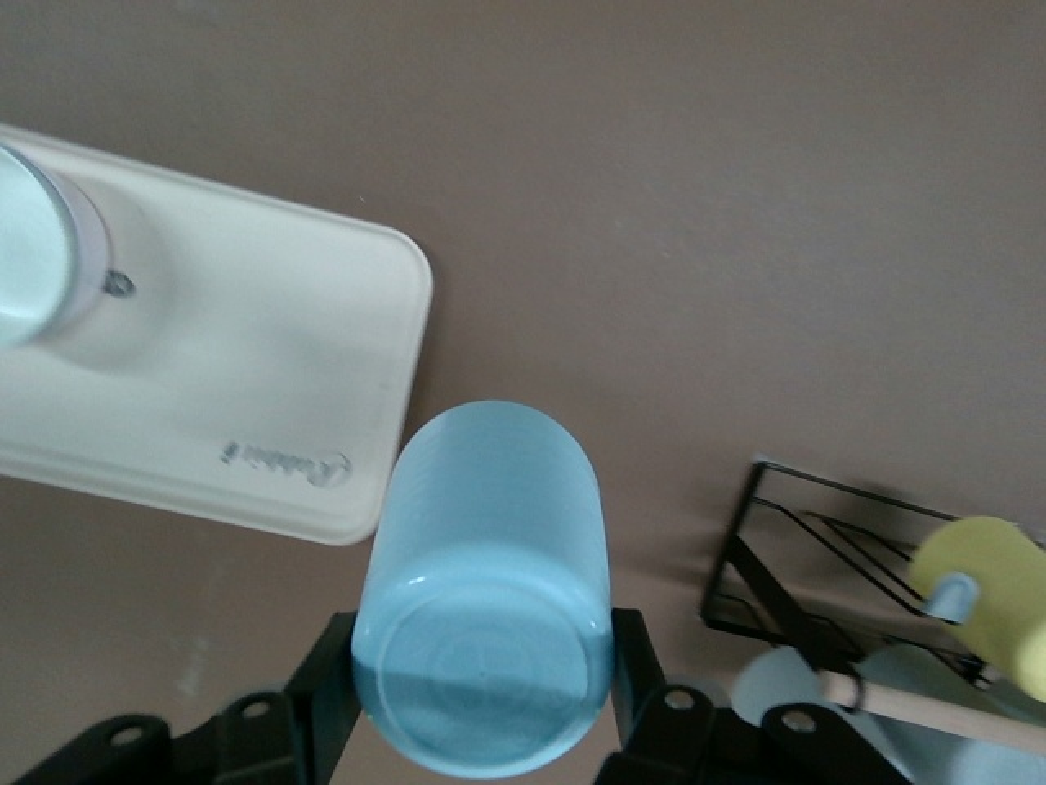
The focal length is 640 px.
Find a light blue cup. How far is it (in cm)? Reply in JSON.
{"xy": [484, 638], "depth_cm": 13.1}
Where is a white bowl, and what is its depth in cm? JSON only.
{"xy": [53, 229], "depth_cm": 37.5}
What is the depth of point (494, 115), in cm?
39.3
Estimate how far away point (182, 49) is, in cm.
37.7
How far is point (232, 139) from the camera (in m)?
0.39
